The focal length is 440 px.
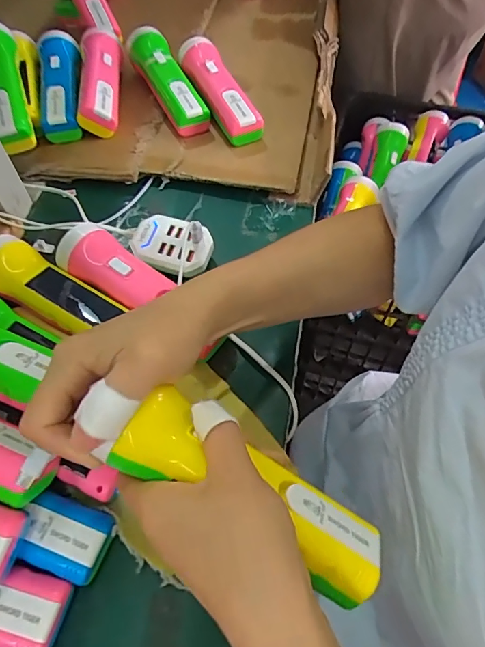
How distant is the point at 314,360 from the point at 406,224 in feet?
1.506

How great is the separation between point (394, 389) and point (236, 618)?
196 millimetres

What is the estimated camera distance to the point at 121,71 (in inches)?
23.78

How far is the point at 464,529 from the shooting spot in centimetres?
20.8

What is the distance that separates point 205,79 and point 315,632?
55.4 cm

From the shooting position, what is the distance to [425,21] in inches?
26.02

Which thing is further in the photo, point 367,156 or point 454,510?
point 367,156

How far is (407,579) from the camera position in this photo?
25.3cm

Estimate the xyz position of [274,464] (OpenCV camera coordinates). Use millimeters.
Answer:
(18, 79, 247)

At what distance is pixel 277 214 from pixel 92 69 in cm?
29.4

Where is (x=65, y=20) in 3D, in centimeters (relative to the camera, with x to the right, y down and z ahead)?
(-26.4, -45.3, 66.2)

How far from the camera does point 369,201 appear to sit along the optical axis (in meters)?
0.616

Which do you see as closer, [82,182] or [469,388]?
[469,388]

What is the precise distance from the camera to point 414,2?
24.86 inches

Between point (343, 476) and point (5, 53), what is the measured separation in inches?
22.44

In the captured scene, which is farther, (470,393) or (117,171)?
(117,171)

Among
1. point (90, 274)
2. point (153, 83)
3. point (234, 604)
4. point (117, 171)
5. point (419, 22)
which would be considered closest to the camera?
point (234, 604)

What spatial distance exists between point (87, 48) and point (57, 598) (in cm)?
60.8

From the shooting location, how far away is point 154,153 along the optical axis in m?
0.509

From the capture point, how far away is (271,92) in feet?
1.917

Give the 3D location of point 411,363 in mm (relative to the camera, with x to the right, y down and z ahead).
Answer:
(115, 27, 300)

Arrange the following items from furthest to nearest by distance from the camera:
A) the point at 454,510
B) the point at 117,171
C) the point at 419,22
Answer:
the point at 419,22 > the point at 117,171 > the point at 454,510

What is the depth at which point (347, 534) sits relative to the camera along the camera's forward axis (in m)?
0.228
